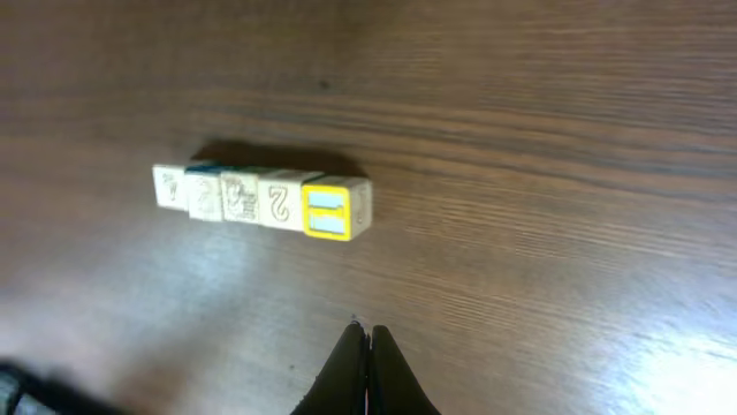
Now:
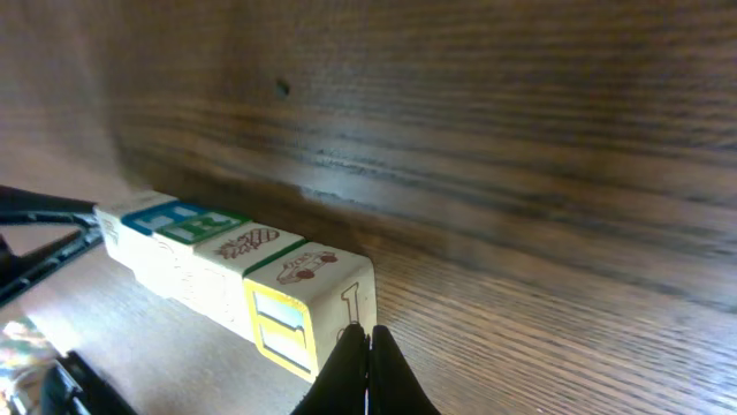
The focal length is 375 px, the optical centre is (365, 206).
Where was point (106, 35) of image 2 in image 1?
[169, 48]
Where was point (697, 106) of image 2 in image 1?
[512, 91]
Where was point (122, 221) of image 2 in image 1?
[186, 171]
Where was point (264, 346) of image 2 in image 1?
[310, 229]
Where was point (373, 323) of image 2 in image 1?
[370, 219]
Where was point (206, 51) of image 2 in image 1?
[266, 62]
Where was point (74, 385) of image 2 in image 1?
[12, 392]
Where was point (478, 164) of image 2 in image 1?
[432, 120]
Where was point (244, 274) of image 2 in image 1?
[303, 183]
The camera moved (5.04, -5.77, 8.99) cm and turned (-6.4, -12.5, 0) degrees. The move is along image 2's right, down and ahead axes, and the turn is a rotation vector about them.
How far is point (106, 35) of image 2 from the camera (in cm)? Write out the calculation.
Same point in image 1: (169, 48)
Lens distortion: small
Without the rotation = (169, 48) rotated by (6.4, 12.5, 0) degrees = (257, 12)
Disparity in x = 257 − 106 = 151 px
Pixels from centre = 257 − 365 = -108 px
Depth = (focal length × move right − pixels from centre × move ahead) ÷ disparity = (375 × 5.04 − (-108) × 8.99) ÷ 151 = (1890 − (-970.92)) ÷ 151 = 2860.92 ÷ 151 = 18.9 cm
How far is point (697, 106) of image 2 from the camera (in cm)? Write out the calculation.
Same point in image 1: (512, 91)
Lens distortion: small
Without the rotation = (512, 91) rotated by (6.4, 12.5, 0) degrees = (627, 25)
Disparity in y = 25 − 106 = -81 px
Pixels from centre = 25 − 206 = -181 px
Depth = (focal length × move down − pixels from centre × move ahead) ÷ disparity = (375 × (-5.77) − (-181) × 8.99) ÷ (-81) = (-2163.75 − (-1627.19)) ÷ (-81) = -536.56 ÷ (-81) = 6.6 cm
